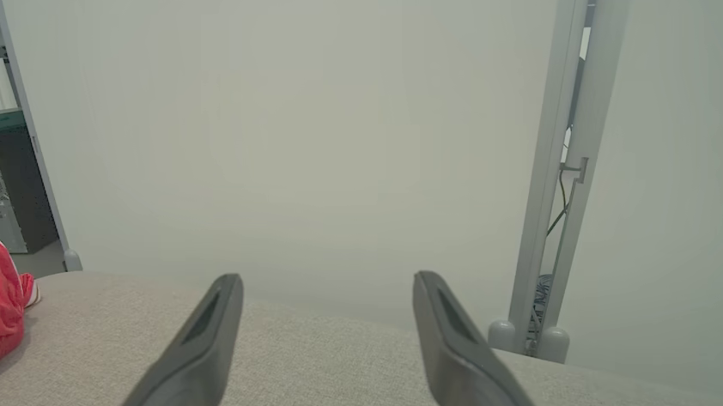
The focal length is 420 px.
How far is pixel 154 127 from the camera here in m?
0.766

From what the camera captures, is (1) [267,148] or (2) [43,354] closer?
(2) [43,354]

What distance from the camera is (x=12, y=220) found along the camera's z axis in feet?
4.808

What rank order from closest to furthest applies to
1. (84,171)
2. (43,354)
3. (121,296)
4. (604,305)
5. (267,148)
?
(43,354) → (121,296) → (604,305) → (267,148) → (84,171)

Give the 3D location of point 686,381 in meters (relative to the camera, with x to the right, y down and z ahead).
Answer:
(0.465, 0.256, 0.614)

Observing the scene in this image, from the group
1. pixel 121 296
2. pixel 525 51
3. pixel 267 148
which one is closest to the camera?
pixel 121 296

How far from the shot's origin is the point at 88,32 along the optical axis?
2.442 ft

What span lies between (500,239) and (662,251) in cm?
20.1

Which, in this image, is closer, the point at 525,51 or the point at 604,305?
the point at 525,51

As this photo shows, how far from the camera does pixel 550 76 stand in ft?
1.865

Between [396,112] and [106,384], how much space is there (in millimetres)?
494

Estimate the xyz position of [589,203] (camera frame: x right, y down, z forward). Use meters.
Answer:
(0.303, 0.003, 0.599)

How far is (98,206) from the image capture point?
0.871 metres

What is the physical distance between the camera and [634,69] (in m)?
0.541

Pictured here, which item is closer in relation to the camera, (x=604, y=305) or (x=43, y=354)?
(x=43, y=354)

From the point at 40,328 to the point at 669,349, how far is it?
0.808 m

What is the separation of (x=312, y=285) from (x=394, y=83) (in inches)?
14.64

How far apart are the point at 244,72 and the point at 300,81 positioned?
0.320ft

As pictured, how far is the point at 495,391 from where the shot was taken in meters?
0.071

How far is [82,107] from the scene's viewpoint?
801 millimetres

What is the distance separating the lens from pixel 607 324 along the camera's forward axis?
0.634m

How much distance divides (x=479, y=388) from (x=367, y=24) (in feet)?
1.987

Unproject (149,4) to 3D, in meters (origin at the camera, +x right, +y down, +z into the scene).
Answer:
(-0.346, -0.323, 0.694)
